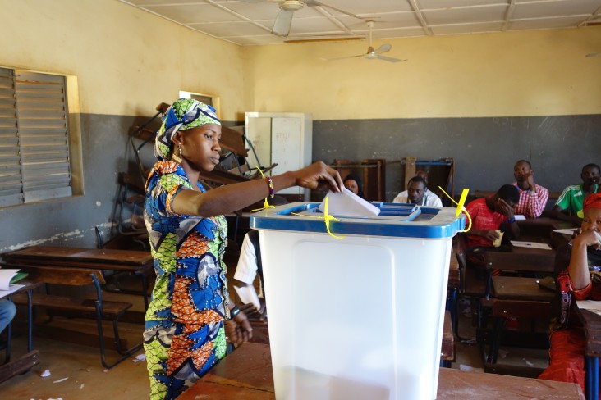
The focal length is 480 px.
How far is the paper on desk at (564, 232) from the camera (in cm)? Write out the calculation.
Opposite edges: (552, 232), (576, 231)
Physical size ≈ 20.1 cm
Size in the image = √((576 - 552)² + (232 - 231)²) = 24 px
Depth = focal length · physical size / size in the image = 480 · 20.1 / 24 = 402.0 cm
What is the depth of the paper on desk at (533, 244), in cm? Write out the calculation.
Opposite edges: (510, 243), (550, 247)
Physical size ≈ 32.8 cm
Size in the image = √((550 - 510)² + (247 - 243)²) = 40 px
Depth = focal length · physical size / size in the image = 480 · 32.8 / 40 = 393.6 cm
